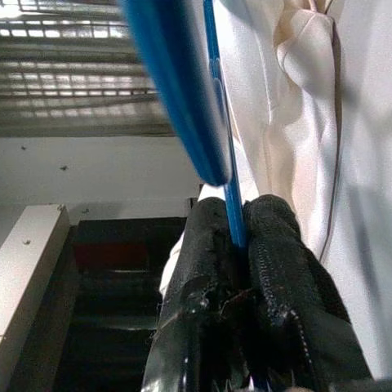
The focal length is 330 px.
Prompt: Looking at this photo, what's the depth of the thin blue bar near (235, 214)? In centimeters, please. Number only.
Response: 7.1

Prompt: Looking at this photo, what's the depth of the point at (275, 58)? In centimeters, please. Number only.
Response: 18.3

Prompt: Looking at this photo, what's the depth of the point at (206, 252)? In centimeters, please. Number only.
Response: 6.9

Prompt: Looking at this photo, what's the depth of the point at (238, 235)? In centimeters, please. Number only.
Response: 7.2

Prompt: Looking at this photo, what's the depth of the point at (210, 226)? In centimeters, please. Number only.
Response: 7.7

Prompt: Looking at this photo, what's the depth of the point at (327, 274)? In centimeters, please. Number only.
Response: 6.8

